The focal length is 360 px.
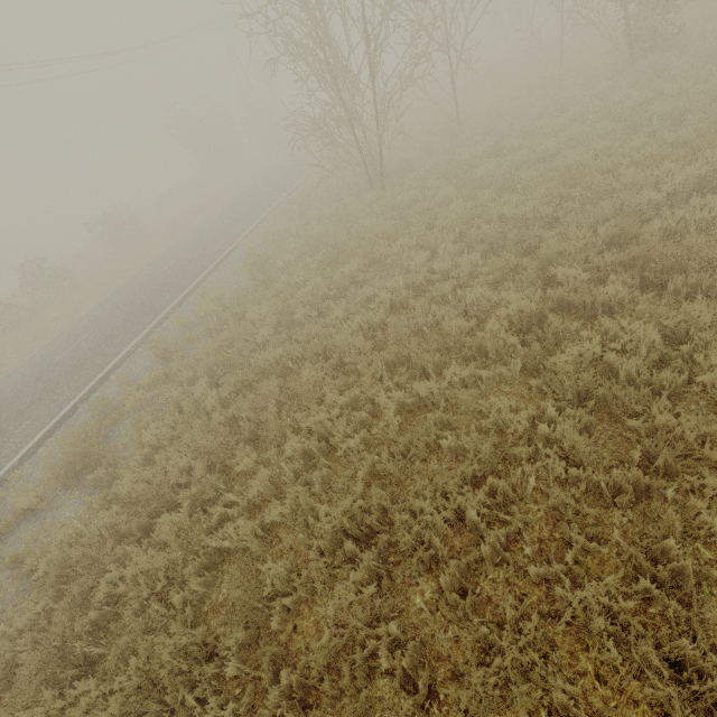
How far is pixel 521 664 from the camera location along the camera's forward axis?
2.88 m

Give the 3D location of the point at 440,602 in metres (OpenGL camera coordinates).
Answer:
(0.77, -2.28, -3.36)

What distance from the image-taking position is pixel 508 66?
21.8 metres

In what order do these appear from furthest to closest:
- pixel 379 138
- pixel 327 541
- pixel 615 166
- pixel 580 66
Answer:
pixel 580 66 → pixel 379 138 → pixel 615 166 → pixel 327 541

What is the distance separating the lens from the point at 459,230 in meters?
8.45

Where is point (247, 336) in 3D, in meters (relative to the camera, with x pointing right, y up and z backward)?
(-2.60, 0.51, -8.36)

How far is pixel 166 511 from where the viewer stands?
551 cm

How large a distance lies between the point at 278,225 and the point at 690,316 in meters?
12.6

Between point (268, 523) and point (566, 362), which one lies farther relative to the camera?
point (268, 523)

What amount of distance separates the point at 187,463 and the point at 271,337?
2878 millimetres

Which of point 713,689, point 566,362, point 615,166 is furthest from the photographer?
point 615,166

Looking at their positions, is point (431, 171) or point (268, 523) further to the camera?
point (431, 171)

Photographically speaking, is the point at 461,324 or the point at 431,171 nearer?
the point at 461,324

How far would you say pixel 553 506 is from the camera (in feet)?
12.0

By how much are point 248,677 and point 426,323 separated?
17.6 feet

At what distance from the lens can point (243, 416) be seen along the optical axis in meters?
5.97

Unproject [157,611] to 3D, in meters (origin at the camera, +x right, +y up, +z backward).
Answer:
(-2.30, -2.89, -4.10)

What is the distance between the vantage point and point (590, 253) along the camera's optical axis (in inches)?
223

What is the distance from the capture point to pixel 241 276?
12305 mm

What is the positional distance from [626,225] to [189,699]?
816 centimetres

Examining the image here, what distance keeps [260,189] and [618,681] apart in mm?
25139

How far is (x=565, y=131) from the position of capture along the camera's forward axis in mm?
10305

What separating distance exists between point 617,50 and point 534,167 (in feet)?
28.2
